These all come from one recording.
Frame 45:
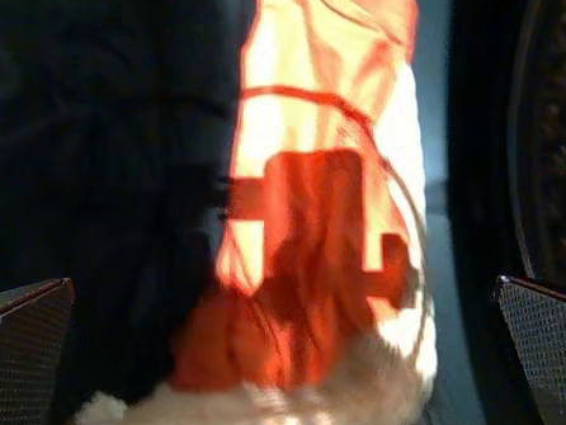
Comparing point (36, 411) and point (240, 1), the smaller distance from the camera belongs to point (36, 411).
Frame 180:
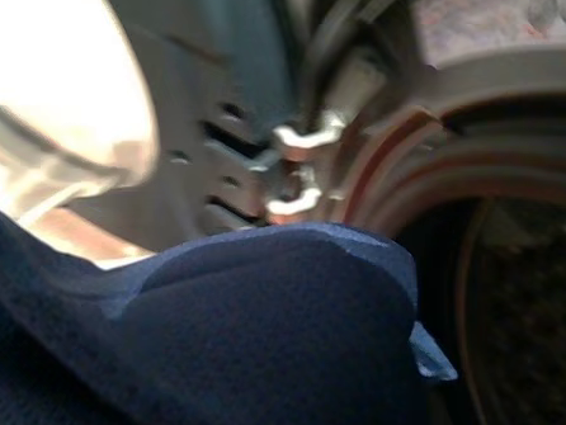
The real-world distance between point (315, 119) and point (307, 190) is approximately 0.04 m.
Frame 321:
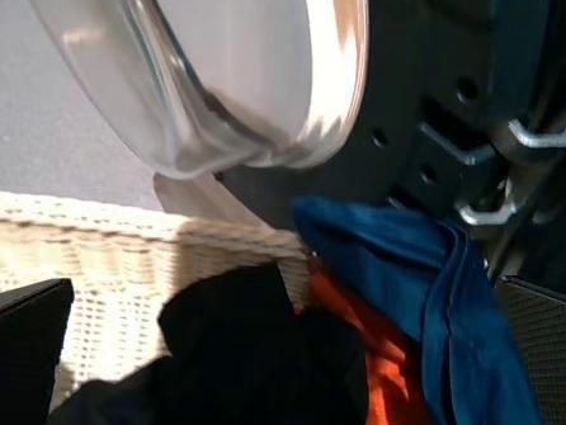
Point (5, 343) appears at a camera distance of 0.07 m.
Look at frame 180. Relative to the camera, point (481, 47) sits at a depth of 0.13 m.
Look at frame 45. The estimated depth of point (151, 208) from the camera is 0.25 m.
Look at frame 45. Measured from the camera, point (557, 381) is 0.09 m away.
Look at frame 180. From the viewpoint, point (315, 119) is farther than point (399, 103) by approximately 0.06 m.
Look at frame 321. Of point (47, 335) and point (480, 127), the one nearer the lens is point (47, 335).
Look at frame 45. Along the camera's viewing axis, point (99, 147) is 0.24 m out.
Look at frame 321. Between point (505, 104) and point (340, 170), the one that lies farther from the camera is point (340, 170).
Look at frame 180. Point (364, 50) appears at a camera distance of 0.18 m.
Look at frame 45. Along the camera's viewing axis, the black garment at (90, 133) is 0.23 m out.
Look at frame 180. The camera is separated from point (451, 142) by 0.16 m.
